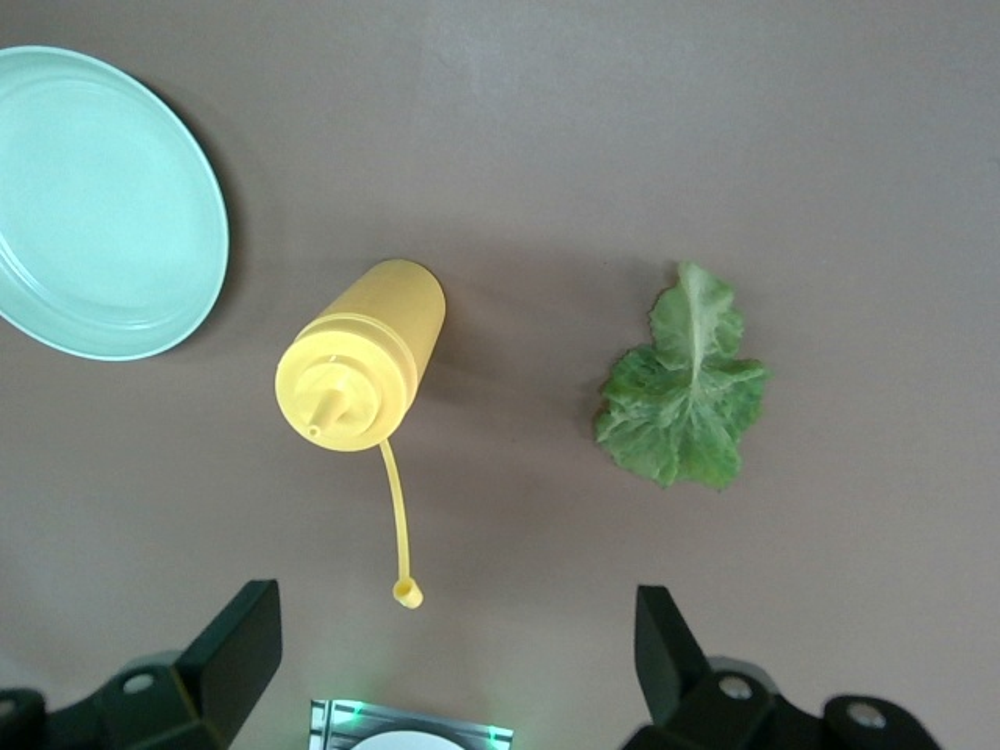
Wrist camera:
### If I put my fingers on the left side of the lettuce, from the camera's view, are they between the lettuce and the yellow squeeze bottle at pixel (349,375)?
yes

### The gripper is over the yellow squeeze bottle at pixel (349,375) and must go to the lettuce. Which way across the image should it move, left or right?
right

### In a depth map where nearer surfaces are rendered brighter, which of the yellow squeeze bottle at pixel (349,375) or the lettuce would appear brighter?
the yellow squeeze bottle

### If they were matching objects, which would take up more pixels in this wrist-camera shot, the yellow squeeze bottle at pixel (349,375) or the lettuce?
the yellow squeeze bottle

